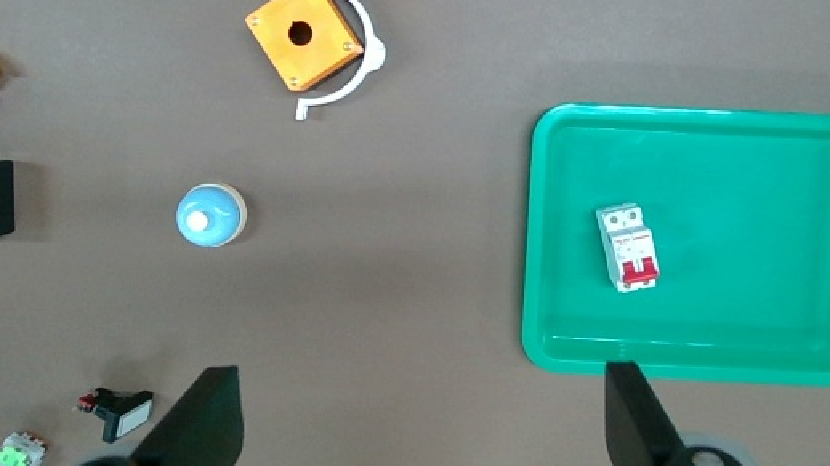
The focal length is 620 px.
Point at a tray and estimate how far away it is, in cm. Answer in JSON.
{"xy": [760, 202], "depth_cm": 60.9}
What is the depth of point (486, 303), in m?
0.63
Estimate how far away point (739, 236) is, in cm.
61.3
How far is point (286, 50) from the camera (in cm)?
54.9
